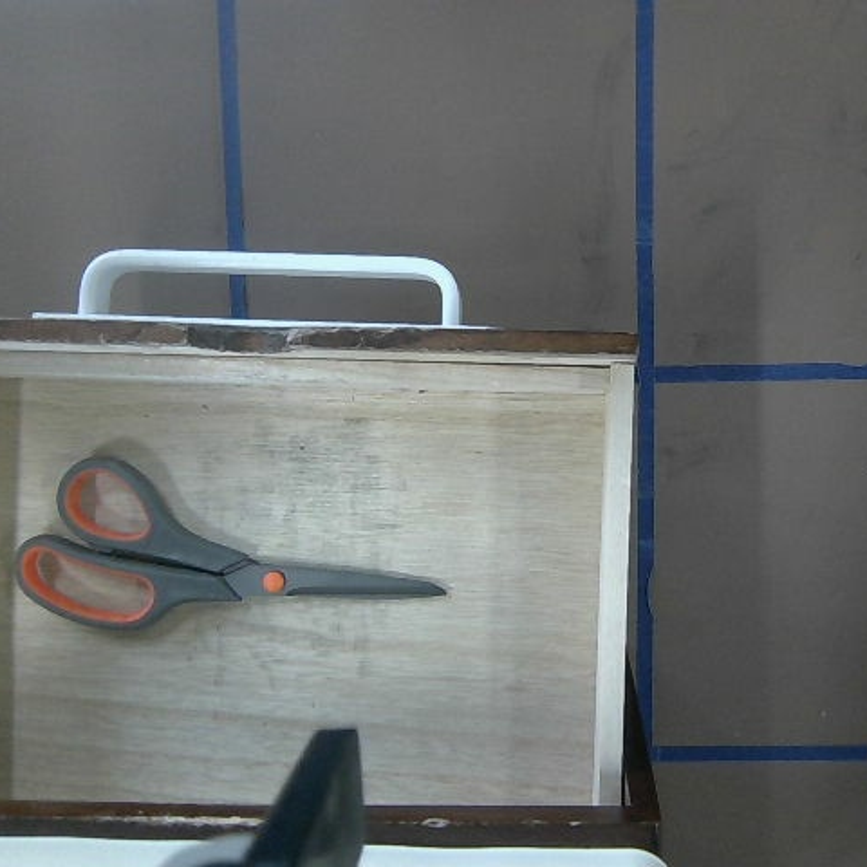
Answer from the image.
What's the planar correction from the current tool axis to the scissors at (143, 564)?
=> left by 20.3cm; down by 2.4cm
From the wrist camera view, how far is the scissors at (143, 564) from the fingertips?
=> 30.9cm
